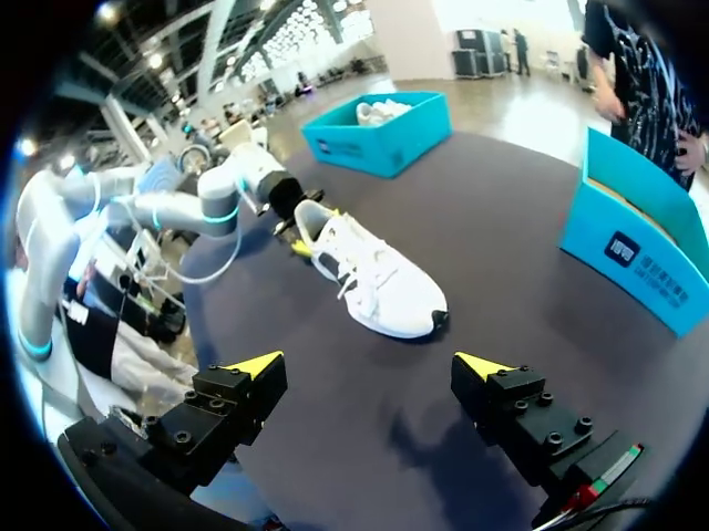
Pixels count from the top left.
I'd like the distance from the camera to pixel column 221, row 124.
A. 2358 mm
B. 1218 mm
C. 4564 mm
D. 629 mm
C. 4564 mm
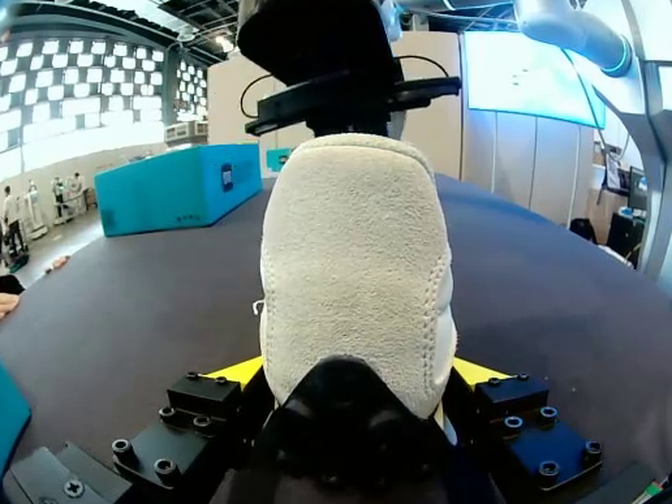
I'd like the distance from the camera to pixel column 532, row 100.
A. 2374 mm
B. 4324 mm
C. 1303 mm
C. 1303 mm
